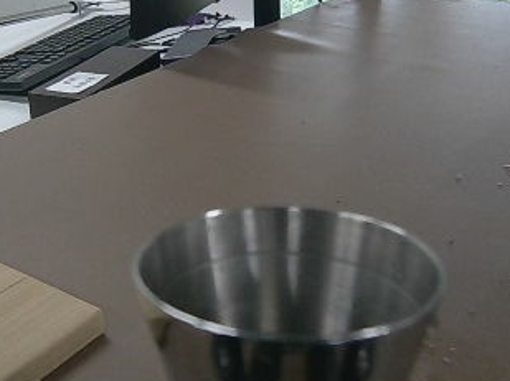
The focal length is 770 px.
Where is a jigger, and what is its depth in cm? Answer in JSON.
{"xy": [289, 315], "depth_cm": 17.9}
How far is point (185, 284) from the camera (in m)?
0.175
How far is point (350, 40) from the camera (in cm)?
105.9
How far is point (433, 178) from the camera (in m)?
0.643
